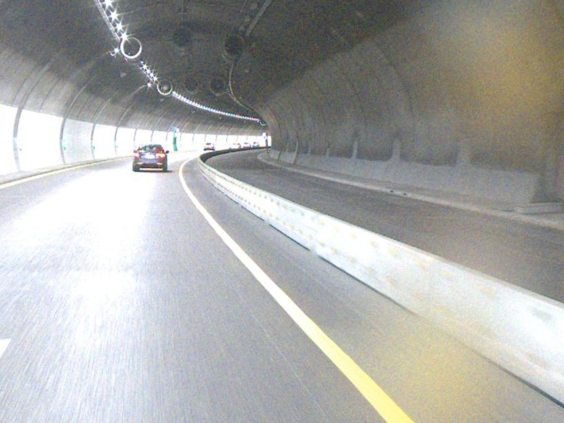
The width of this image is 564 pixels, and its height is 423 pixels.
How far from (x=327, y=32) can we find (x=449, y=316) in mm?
38709

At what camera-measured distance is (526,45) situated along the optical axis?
28.1 m

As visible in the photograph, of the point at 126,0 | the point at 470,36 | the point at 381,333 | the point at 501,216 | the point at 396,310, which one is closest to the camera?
the point at 381,333

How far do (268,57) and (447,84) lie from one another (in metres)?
34.0

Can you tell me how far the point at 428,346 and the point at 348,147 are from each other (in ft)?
159

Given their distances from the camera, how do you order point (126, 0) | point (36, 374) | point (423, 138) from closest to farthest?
point (36, 374) < point (423, 138) < point (126, 0)

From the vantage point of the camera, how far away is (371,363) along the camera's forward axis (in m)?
7.85

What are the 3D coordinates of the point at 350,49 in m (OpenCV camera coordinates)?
(2.87, -6.52, 46.71)

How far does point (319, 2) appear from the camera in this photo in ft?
140

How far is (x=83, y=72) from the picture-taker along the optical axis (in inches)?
2623

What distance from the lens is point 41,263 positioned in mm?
13696

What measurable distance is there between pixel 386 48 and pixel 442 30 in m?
7.60

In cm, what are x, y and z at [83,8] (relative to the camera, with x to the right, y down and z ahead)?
(-843, -822, 4574)

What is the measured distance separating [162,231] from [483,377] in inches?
472

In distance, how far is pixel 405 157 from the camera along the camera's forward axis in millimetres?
43412

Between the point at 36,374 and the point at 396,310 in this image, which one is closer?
the point at 36,374

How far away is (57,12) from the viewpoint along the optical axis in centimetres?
4275

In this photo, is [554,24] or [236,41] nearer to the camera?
[554,24]

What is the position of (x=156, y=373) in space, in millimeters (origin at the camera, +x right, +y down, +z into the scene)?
(-838, 1027, 7334)

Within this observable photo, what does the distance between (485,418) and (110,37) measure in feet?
184

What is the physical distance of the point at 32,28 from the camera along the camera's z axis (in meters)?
41.8

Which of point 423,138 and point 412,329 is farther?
point 423,138

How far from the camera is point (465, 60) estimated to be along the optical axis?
33.4 metres
